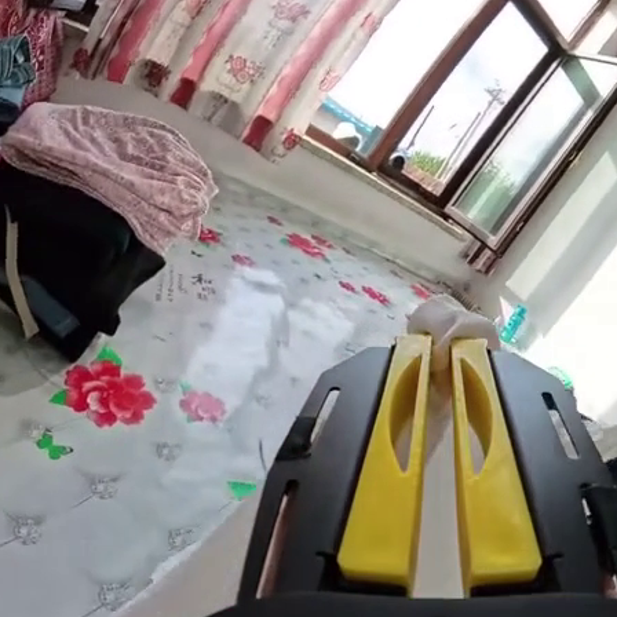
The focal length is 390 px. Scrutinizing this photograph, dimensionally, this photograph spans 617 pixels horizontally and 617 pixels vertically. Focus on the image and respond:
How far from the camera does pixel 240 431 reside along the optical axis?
25.51 inches

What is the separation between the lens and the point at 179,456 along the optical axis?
0.550 metres

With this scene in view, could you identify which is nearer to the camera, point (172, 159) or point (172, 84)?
point (172, 159)

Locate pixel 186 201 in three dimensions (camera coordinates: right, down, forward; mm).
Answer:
(-200, -166, 615)

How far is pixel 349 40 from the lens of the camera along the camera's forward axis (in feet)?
5.189

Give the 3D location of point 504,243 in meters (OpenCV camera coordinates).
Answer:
(1.075, -0.390, 1.962)

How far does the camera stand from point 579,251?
1871 millimetres

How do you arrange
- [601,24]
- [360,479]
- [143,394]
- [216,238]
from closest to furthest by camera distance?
[360,479]
[143,394]
[216,238]
[601,24]

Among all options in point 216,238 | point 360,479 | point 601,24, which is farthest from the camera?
point 601,24

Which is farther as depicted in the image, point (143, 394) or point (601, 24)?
point (601, 24)

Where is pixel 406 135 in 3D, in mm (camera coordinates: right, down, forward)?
(538, -1061, 2195)

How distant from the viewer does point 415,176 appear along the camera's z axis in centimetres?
236.7

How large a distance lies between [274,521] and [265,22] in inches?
75.24

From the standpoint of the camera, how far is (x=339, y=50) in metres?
1.588

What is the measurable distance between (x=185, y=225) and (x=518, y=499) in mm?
647

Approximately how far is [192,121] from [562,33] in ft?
7.599

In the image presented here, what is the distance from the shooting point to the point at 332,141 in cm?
207.5

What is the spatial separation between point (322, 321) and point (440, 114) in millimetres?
1728

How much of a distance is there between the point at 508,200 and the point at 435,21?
1.254 meters

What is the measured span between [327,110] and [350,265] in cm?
93.0

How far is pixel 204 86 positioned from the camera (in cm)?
157.9

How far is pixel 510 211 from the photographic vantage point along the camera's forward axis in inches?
89.43

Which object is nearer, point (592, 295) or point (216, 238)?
point (216, 238)
